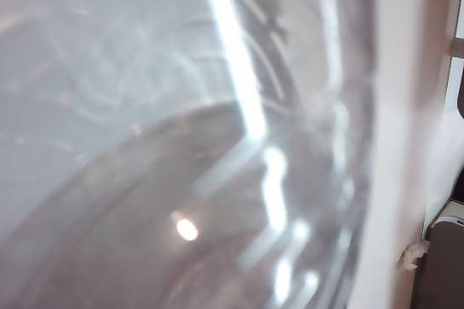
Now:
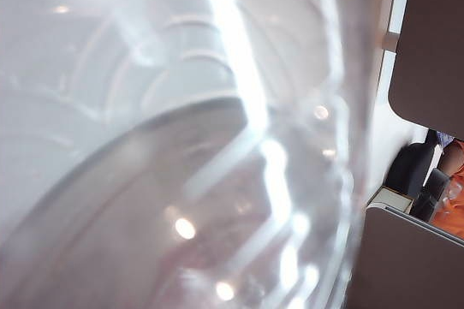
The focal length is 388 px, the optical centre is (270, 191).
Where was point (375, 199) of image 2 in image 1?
[444, 213]
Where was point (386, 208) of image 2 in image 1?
[458, 222]
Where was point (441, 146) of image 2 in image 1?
out of view
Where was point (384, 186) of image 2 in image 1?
[453, 198]
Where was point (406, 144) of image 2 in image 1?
out of view
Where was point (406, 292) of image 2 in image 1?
out of view
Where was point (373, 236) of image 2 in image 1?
[443, 251]
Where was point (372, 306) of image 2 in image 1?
out of view
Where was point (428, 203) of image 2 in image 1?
out of view
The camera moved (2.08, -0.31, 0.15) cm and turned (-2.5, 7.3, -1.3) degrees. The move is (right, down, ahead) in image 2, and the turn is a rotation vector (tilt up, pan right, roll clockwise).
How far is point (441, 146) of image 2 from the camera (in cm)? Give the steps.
In image 1: out of view, so can't triangulate
Depth ~ 108.7 cm
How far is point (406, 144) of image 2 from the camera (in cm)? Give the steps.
In image 1: out of view, so can't triangulate
Depth ~ 88.3 cm
